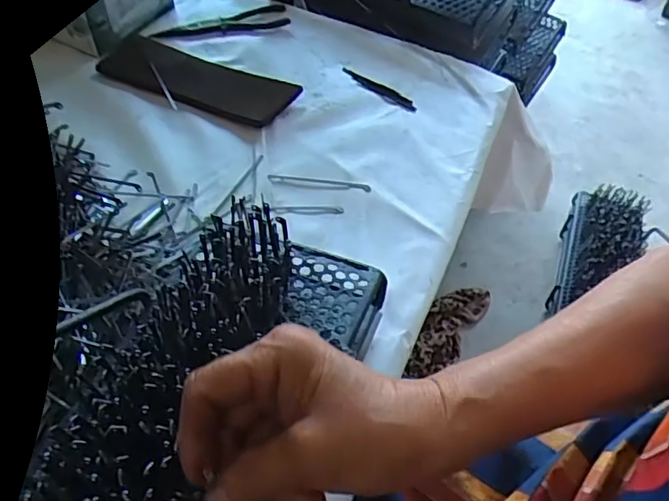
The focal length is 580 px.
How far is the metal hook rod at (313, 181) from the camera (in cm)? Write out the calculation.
Edges: (267, 175), (371, 188)
True size ≈ 11.2 cm
Apparent size = √((371 - 267)² + (188 - 175)²) = 105 px
Depth = focal length · true size / apparent size = 580 · 11.2 / 105 = 61.9 cm
